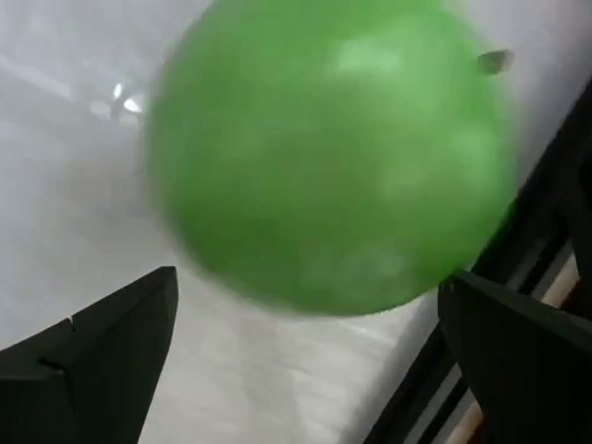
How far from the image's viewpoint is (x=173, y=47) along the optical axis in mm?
123

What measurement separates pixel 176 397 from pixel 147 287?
0.315ft

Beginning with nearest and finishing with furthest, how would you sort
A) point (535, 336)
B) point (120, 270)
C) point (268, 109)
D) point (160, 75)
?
1. point (535, 336)
2. point (268, 109)
3. point (160, 75)
4. point (120, 270)

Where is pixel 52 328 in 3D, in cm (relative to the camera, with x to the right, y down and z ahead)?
(-4.2, 1.9, 6.8)

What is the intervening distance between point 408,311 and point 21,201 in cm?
14.9

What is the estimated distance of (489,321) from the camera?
8.6 centimetres

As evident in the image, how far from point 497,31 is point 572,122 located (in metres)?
0.045

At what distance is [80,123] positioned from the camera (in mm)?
126

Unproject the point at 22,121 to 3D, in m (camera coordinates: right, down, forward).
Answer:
(-0.086, -0.032, 0.123)

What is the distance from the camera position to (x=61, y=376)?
5.6cm

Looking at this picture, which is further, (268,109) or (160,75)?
(160,75)

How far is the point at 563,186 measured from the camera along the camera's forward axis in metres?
0.150

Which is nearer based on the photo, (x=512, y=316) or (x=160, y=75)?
(x=512, y=316)

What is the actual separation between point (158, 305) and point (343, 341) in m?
0.097

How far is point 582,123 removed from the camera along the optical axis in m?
0.148

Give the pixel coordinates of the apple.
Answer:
(331, 160)

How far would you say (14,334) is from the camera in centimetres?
14.4

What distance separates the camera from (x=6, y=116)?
12.2cm
